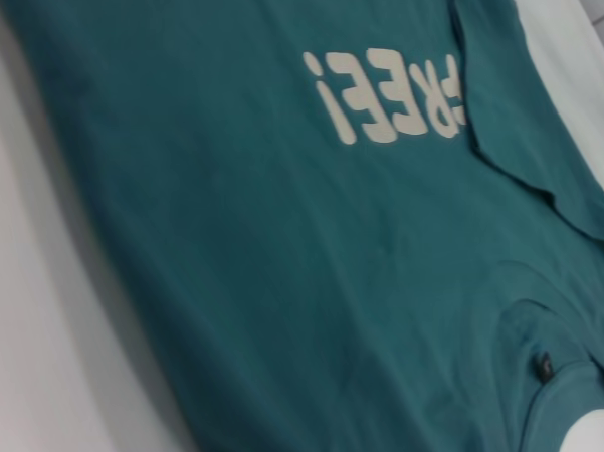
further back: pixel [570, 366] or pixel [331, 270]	pixel [570, 366]
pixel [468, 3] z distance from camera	476 millimetres
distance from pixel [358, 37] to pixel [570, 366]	231 millimetres
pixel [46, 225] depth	178 millimetres
